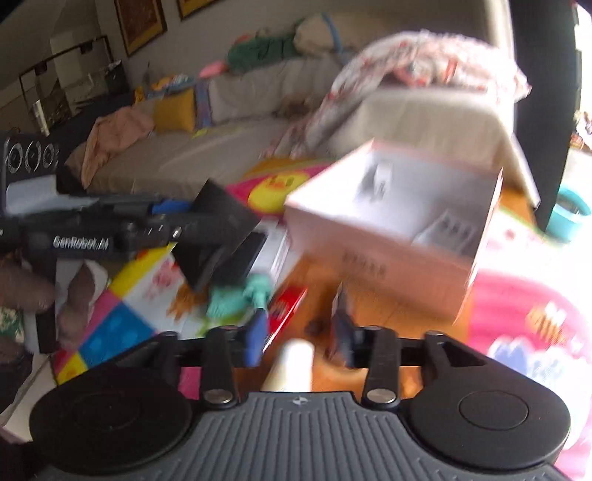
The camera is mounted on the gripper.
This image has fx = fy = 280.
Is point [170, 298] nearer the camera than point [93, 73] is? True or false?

true

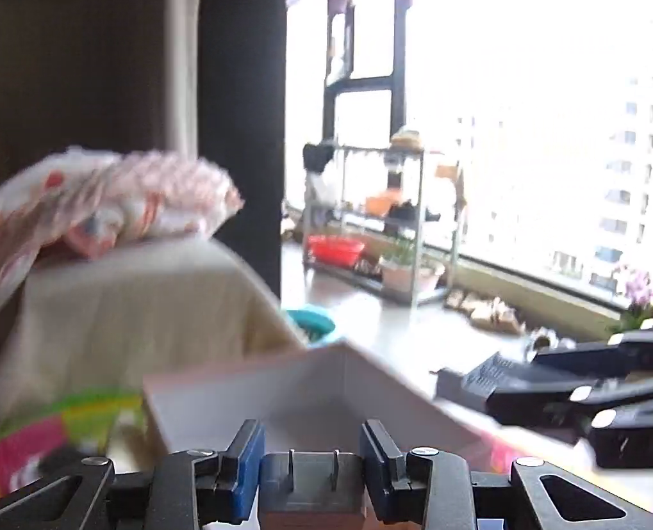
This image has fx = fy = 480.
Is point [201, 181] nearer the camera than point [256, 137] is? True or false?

true

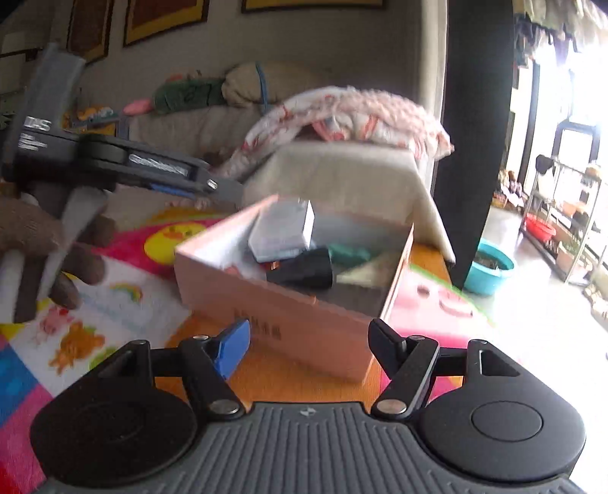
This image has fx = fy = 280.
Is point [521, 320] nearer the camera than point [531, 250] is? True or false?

true

